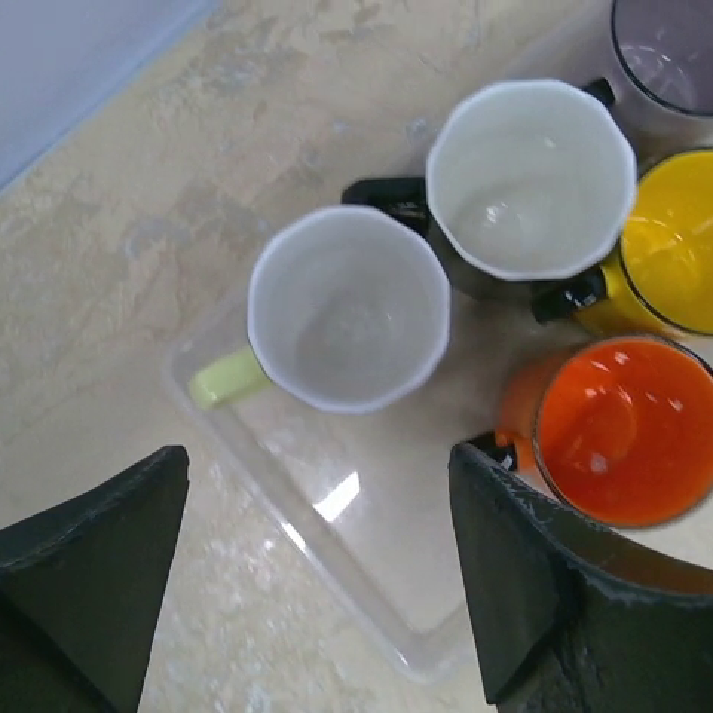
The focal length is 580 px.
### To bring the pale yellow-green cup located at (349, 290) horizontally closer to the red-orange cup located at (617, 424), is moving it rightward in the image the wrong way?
No

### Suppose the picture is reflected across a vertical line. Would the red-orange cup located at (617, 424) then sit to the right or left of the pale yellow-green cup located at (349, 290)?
Left

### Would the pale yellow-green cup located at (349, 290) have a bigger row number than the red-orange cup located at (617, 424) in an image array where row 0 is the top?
No

